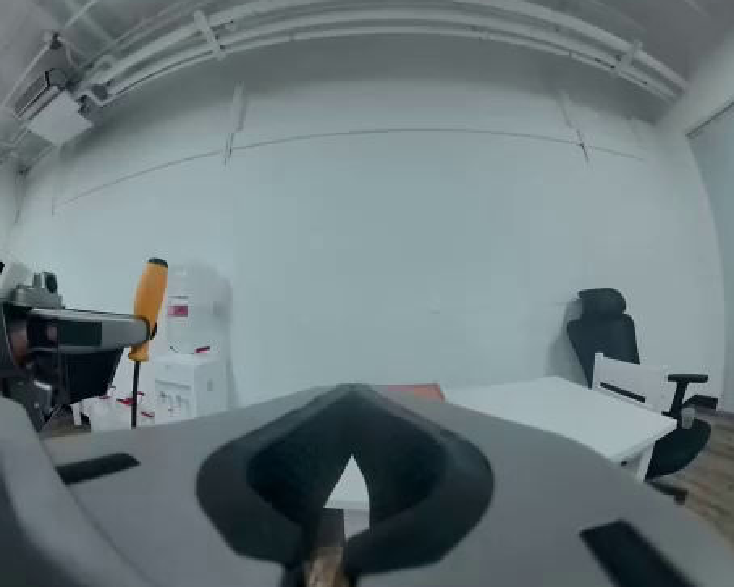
How far is the point at (x=206, y=130) from the screwdriver @ (x=149, y=309)? In m, please. Leave out the unit.
=> 1.95
Depth to the point at (x=463, y=369), please. In m, please. Leave out the unit.
=> 1.21
what is distance of the screwdriver @ (x=149, y=309) to the camera
In m, please. Leave out the unit.
=> 0.18
How far off is the point at (x=353, y=41) from whoever took this picture? In m, please. Leave out the unit.
=> 1.35
Depth of the point at (x=510, y=369) from the viewer? In m, please. Leave out the unit.
=> 1.20
Distance of the point at (x=463, y=86) from the lens? In m, please. Leave out the unit.
=> 1.29
Would you say the point at (x=427, y=188) lies more than 2.6m from where the camera is?
=> No.
